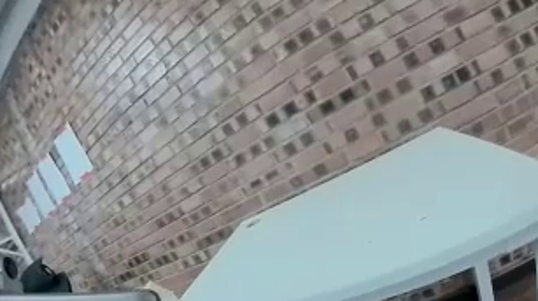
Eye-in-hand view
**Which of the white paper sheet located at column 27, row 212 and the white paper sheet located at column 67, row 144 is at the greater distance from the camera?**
the white paper sheet located at column 27, row 212

